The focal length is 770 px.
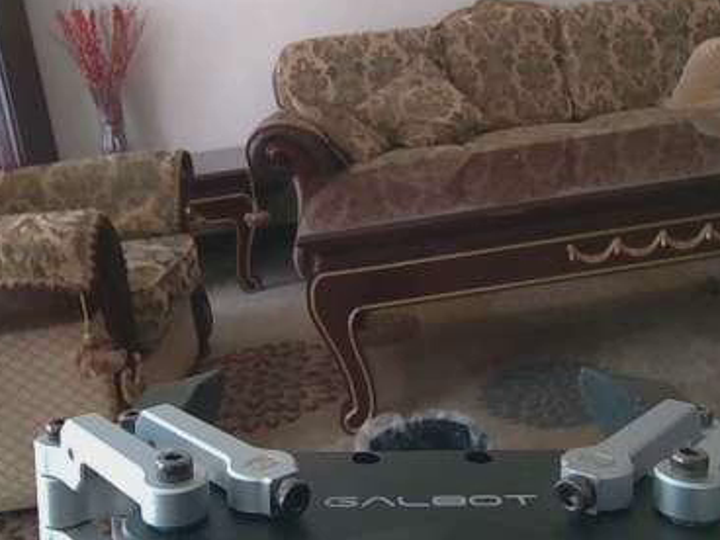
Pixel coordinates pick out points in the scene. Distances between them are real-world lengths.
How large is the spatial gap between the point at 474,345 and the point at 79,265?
1.255m

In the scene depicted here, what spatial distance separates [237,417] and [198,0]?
2302mm

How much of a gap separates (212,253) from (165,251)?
5.499ft

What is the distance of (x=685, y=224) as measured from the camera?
1796 mm

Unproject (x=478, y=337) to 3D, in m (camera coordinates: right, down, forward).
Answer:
(0.362, 0.203, 2.376)

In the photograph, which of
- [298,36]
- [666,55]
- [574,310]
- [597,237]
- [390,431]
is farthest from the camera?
[298,36]

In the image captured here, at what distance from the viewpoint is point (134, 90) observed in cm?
370.0

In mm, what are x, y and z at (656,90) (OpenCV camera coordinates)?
(1334, -804, 3400)

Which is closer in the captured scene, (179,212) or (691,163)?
(691,163)

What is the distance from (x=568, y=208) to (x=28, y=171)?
1625 mm

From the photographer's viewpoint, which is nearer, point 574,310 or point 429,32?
point 574,310

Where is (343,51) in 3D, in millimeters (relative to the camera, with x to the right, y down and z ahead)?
(-73, -977, 3397)

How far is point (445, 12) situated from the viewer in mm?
3647

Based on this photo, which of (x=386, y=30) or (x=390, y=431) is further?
(x=386, y=30)

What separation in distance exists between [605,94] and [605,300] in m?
1.305

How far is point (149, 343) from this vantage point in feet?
5.988

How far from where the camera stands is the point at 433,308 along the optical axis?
102.17 inches

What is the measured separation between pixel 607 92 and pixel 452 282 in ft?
6.589

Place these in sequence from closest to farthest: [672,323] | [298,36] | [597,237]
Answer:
[597,237]
[672,323]
[298,36]

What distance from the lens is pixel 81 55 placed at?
3.436 m

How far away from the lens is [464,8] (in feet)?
11.725

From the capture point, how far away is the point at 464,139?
127.93 inches

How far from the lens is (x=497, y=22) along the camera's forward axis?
342.3cm
